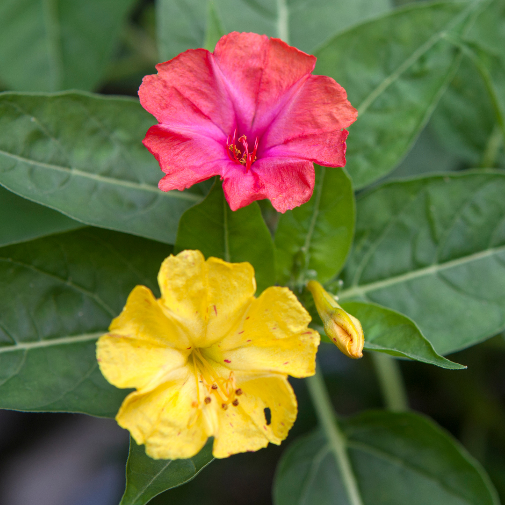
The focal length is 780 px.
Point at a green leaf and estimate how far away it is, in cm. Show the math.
Pixel: (316, 231)
Edges: (291, 286), (345, 171)
Apparent size = √((345 - 291)² + (286 - 171)²) = 127 px
True size ≈ 1.8 cm
Distance = focal length · true size / apparent size = 780 · 1.8 / 127 = 11.1 cm
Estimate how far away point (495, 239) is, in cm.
12.2
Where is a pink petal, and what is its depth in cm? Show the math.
Pixel: (260, 75)
Edges: (256, 33), (264, 127)
Apparent size = √((264 - 256)² + (127 - 33)²) = 94 px
True size ≈ 1.2 cm
Distance = focal length · true size / apparent size = 780 · 1.2 / 94 = 10.0 cm
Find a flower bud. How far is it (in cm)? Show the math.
Pixel: (338, 322)
Edges: (309, 281), (360, 357)
Apparent size = √((360 - 309)² + (357 - 281)²) = 92 px
True size ≈ 1.1 cm
Distance = focal length · true size / apparent size = 780 · 1.1 / 92 = 9.3 cm
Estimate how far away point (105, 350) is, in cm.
9.0
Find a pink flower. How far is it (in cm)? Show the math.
Pixel: (246, 119)
Edges: (143, 106), (346, 133)
Apparent size = √((346 - 143)² + (133 - 106)²) = 205 px
True size ≈ 2.6 cm
Distance = focal length · true size / apparent size = 780 · 2.6 / 205 = 9.9 cm
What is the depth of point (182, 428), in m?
0.09
